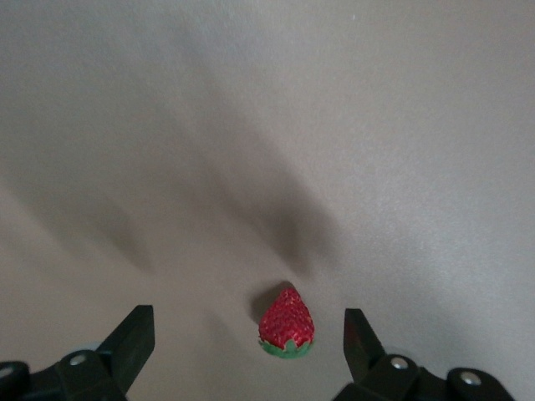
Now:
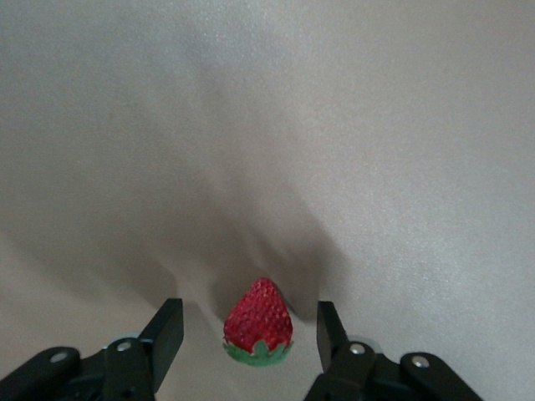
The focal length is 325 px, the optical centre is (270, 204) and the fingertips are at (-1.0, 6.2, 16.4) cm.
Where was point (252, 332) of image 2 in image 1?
[283, 333]
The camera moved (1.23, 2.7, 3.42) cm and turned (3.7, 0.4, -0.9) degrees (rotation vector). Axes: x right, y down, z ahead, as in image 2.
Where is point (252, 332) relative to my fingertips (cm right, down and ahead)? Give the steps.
Same point in image 1: (283, 333)
Lens distortion: small
Corrected for the turn = (283, 333) rotated by (-3.7, -0.4, 0.9) degrees = (279, 358)
Disparity in x = 279 - 252 = 27 px
Pixels from centre = 279 - 270 = 9 px
Depth = (focal length * move right - pixels from centre * move ahead) / disparity = (325 * 1.23 - 9 * 3.42) / 27 = (399.75 - 30.78) / 27 = 368.97 / 27 = 13.7 cm
Right of the camera = (x - centre x) * depth / focal length = (252 - 270) * 13.7 / 325 = -0.8 cm
Down from the camera = (y - centre y) * depth / focal length = (332 - 204) * 13.7 / 325 = 5.4 cm
From the fingertips = (right, down, depth) - fingertips = (-0.8, 5.4, 13.7) - (-1.0, 6.2, 16.4) = (0.2, -0.8, -2.7) cm
Would closing now pinch that exact spot? maybe
